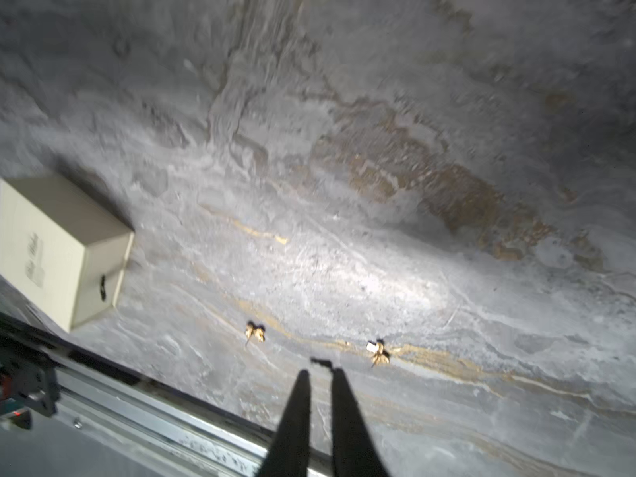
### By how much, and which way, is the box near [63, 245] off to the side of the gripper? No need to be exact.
left 18cm

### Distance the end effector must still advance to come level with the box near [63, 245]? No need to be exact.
approx. 9cm

